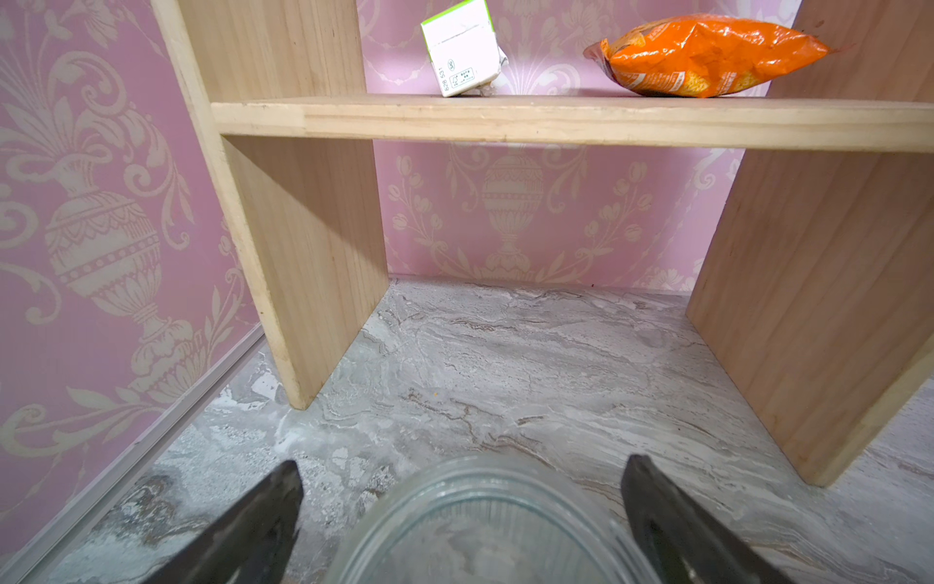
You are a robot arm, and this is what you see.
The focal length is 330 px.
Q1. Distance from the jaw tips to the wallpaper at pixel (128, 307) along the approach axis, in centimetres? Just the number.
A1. 19.0

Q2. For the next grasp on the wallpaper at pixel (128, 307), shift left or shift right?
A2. left

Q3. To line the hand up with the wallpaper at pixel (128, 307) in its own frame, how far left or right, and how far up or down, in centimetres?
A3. left: 29.9, down: 5.9

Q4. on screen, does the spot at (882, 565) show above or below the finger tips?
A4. below

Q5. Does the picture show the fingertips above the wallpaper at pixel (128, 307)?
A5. no

